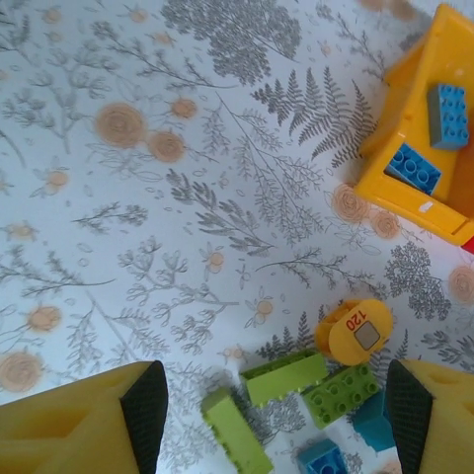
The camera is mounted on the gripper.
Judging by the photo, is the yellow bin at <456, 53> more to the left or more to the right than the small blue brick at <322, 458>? right
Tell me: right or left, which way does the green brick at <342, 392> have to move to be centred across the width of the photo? left
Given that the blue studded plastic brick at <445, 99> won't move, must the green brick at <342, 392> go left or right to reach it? right
